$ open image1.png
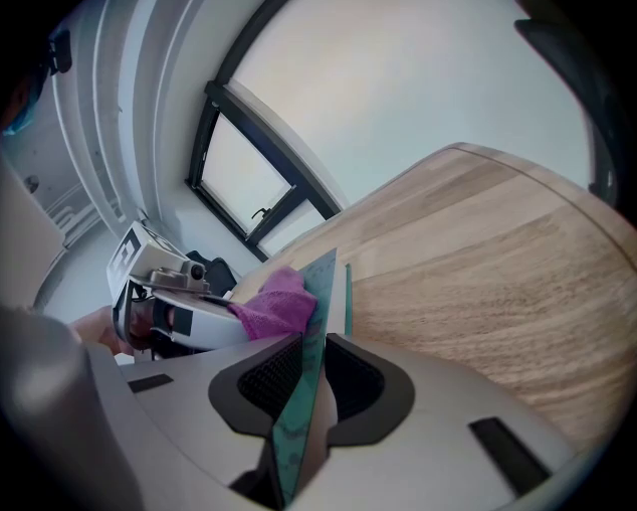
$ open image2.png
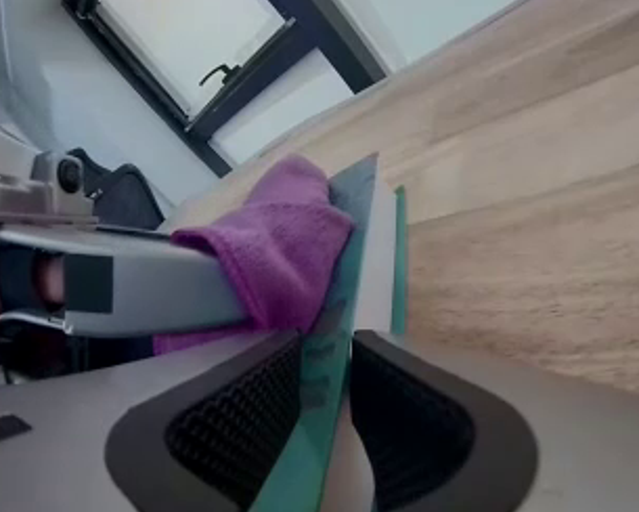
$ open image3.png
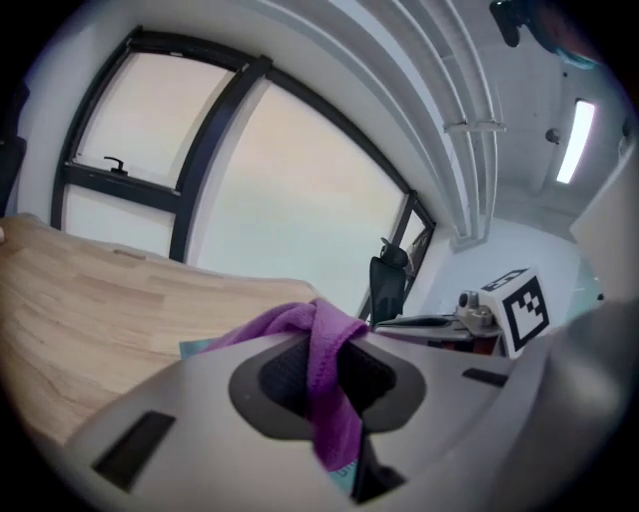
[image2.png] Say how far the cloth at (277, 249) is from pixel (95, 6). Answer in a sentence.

Between the cloth at (277, 249) and pixel (95, 6), the distance is 1.557 m.

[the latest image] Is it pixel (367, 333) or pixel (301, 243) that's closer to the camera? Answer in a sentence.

Between pixel (367, 333) and pixel (301, 243), the lens is nearest to pixel (367, 333).

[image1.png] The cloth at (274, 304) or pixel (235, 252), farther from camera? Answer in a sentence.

Looking at the cloth at (274, 304) and pixel (235, 252), the one further back is pixel (235, 252).

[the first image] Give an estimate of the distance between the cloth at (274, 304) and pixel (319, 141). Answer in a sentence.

Pixel (319, 141) lies at a distance from the cloth at (274, 304) of about 0.844 m.

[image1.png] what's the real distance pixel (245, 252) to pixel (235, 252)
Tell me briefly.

Straight-line distance, pixel (245, 252) to pixel (235, 252): 0.092 m.

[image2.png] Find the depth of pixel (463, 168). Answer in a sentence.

From the lens, pixel (463, 168) is about 0.178 m away.

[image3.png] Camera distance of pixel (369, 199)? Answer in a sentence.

Relative to the camera, pixel (369, 199) sits at a depth of 1.253 m.

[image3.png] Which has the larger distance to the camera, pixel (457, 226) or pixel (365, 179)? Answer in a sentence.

Between pixel (457, 226) and pixel (365, 179), the one lying at greater depth is pixel (457, 226).

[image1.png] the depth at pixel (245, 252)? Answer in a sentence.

The camera sees pixel (245, 252) at a depth of 1.305 m.

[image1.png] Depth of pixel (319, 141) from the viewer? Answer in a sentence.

From where the picture was taken, pixel (319, 141) is about 0.677 m away.

